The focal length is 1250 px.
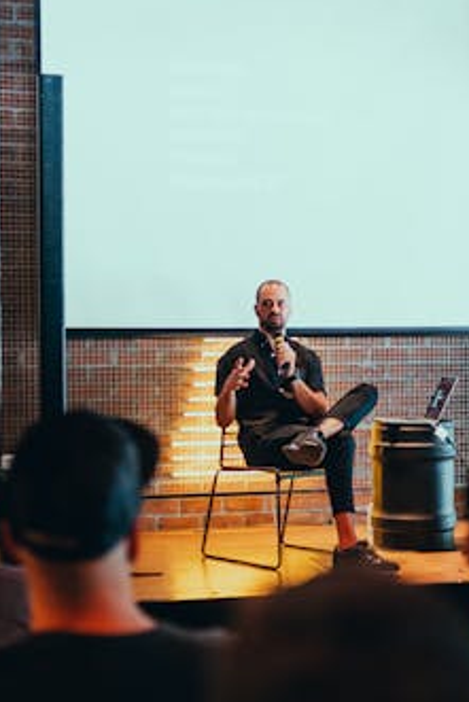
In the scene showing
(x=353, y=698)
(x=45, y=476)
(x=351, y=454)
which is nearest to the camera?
(x=353, y=698)

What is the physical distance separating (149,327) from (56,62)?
130 centimetres

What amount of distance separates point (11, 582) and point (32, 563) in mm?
640

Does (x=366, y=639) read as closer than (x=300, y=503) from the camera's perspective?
Yes

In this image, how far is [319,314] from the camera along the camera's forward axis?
243 inches

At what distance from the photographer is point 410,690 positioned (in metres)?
0.66

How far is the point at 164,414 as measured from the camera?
5953 millimetres

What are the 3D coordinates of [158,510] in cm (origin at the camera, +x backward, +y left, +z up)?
(-609, 37, -78)

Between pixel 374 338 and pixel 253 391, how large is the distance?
1.10 meters

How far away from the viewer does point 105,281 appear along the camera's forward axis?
593cm

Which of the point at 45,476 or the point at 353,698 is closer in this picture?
the point at 353,698

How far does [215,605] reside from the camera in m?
4.58

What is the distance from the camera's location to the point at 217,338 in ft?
19.8

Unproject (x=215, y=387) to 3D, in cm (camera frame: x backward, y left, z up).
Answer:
(-566, 9, -16)

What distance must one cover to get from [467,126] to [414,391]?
137cm

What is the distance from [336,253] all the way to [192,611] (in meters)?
2.26

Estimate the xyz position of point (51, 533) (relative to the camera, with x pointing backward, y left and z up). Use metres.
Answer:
(-1.60, 0.23, -0.23)

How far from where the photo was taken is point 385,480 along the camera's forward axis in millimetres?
5418

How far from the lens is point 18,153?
592 cm

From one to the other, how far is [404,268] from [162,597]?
7.95 feet

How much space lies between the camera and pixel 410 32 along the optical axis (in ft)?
20.5

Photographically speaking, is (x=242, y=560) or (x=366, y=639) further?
(x=242, y=560)

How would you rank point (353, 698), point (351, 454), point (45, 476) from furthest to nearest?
point (351, 454) → point (45, 476) → point (353, 698)
